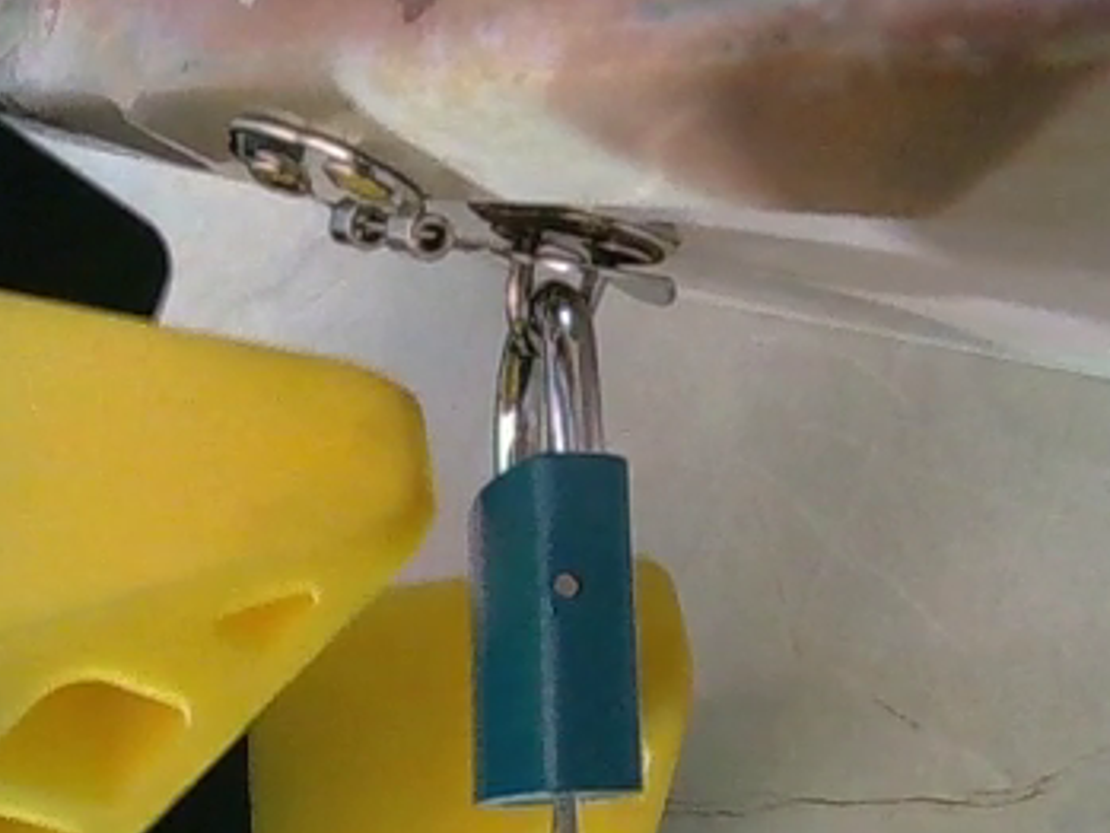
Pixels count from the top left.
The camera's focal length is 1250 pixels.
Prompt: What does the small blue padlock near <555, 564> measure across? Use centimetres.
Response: Around 1.2 cm.

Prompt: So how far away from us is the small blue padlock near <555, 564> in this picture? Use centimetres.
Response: Around 8.8 cm.

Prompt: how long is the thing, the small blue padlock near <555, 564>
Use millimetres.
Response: Around 38 mm.

